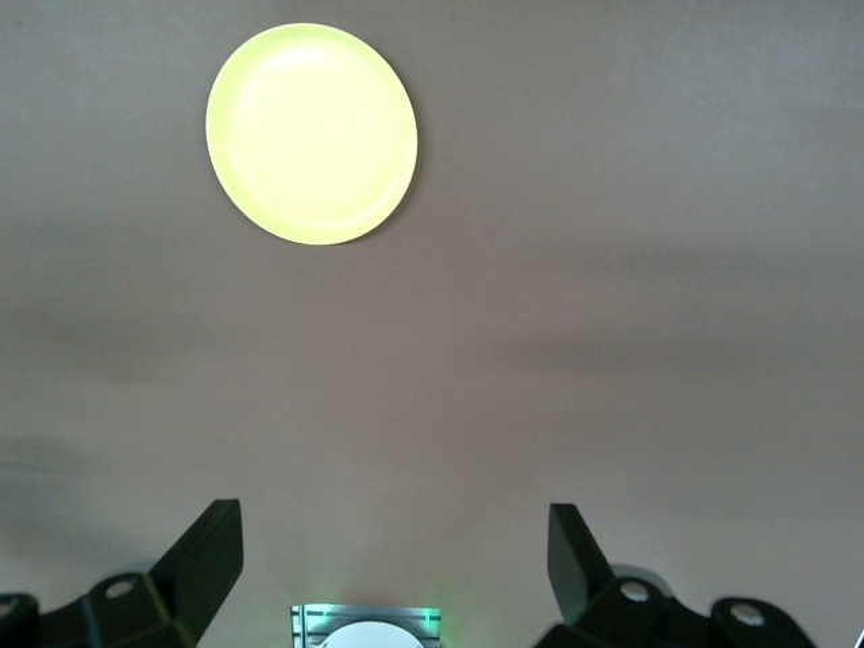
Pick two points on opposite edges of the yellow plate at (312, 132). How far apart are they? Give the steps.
Real span ≈ 18.7 cm
Opposite edges: (205, 134), (417, 134)
Apparent span = 417 − 205 = 212 px
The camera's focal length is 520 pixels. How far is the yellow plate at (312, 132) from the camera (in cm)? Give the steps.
Depth = focal length × real span / apparent span = 520 × 18.7 / 212 = 45.9 cm
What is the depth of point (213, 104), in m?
0.450
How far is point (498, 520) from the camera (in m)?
0.629
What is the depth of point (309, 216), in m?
0.496
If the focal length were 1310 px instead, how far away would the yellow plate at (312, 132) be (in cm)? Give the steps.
Depth = focal length × real span / apparent span = 1310 × 18.7 / 212 = 115.6 cm
